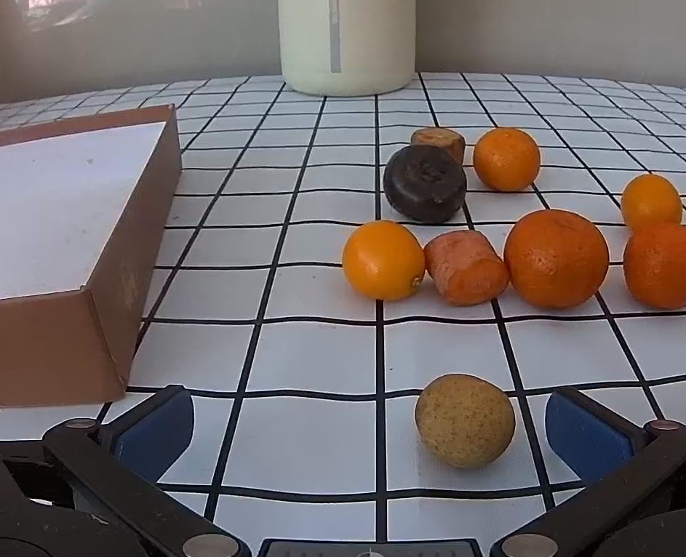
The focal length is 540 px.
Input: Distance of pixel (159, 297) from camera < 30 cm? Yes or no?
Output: yes
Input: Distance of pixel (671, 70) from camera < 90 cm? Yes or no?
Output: yes
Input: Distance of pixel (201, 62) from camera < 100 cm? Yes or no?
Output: yes
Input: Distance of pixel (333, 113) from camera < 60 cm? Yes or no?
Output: yes
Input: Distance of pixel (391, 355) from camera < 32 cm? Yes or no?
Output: yes
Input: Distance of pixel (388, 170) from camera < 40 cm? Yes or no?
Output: yes
